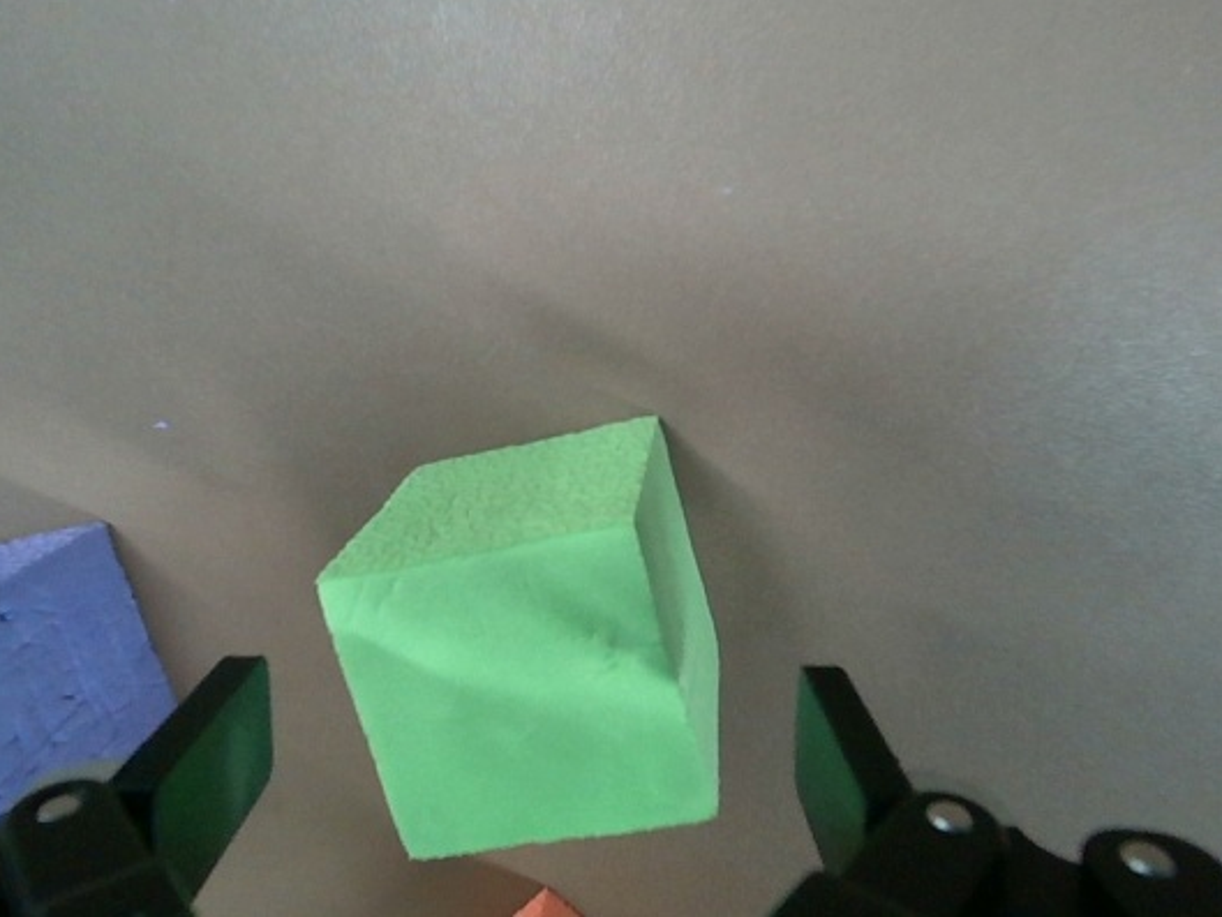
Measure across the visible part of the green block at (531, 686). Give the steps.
Physical span ≈ 8.2 cm
Edge pixels: (482, 453), (564, 837)
Span in the image = √((564 - 482)² + (837 - 453)²) = 393 px
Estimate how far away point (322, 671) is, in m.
0.235
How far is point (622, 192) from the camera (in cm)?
19.7
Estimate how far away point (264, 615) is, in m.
0.234
